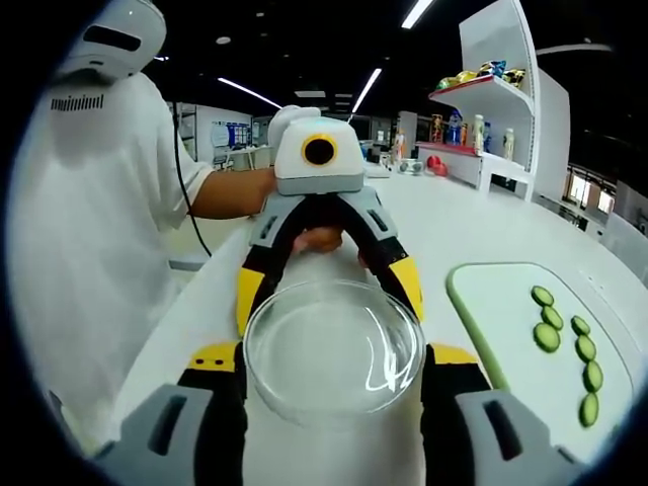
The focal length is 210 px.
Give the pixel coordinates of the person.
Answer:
[91, 254]

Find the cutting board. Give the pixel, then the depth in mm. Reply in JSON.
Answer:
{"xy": [507, 324], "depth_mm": 125}

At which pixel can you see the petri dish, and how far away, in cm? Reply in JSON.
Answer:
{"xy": [335, 348], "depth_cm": 12.3}

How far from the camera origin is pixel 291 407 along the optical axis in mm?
82

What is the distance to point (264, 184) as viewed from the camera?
0.290 m

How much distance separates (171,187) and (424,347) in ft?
1.302

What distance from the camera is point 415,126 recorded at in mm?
5874

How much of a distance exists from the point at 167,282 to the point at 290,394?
317 millimetres

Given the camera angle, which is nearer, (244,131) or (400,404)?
(400,404)

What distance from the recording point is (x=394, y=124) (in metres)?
6.120

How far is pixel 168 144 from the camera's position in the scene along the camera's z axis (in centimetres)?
24.5

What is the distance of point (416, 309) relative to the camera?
0.129 m

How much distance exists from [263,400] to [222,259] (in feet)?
0.560

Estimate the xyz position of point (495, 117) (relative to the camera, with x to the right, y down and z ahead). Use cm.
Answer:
(89.2, -71.0, 79.2)

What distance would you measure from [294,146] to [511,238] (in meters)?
0.393

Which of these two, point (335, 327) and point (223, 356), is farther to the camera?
point (335, 327)

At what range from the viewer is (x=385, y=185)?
1.951ft

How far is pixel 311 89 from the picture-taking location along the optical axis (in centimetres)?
495.0

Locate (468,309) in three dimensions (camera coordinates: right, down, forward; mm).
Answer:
(109, 54, 148)

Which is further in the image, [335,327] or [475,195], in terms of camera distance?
[475,195]
